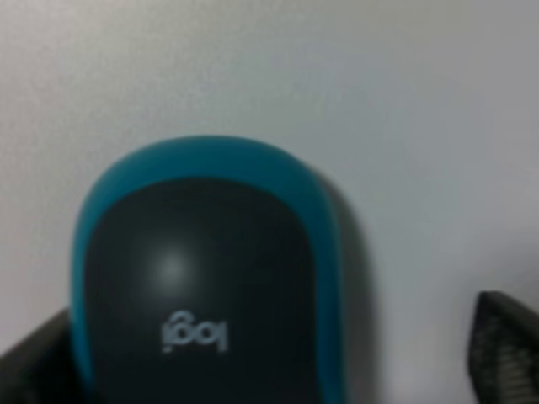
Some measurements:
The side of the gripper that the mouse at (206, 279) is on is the left.
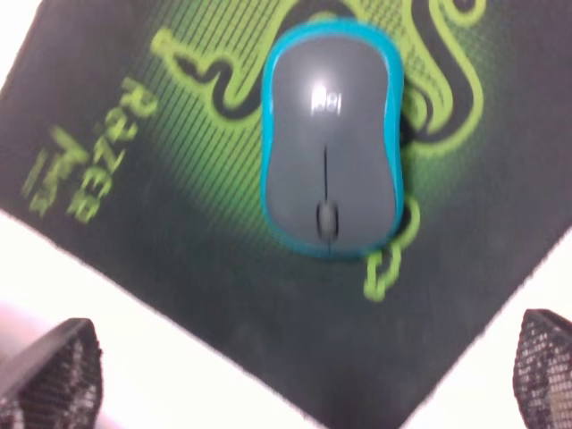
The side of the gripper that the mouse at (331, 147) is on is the right.
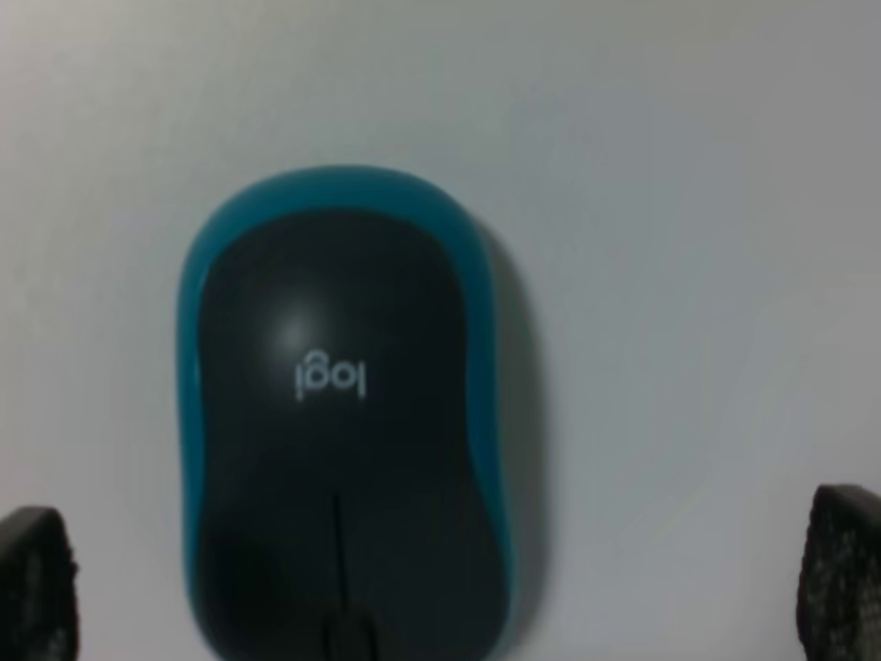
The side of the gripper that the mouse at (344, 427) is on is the left.
